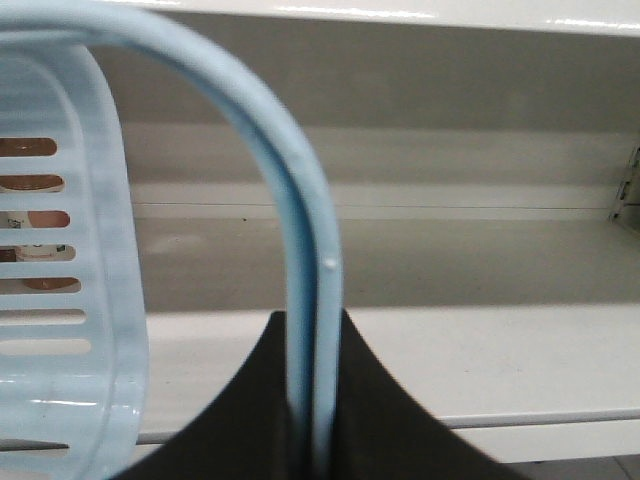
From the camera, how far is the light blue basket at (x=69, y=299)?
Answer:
0.248 meters
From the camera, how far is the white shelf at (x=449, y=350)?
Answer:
0.409 meters
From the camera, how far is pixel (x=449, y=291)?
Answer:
0.489 meters
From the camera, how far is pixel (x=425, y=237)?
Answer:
0.581 meters
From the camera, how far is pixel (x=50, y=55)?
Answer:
0.204 meters
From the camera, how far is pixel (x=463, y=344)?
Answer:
0.417 meters
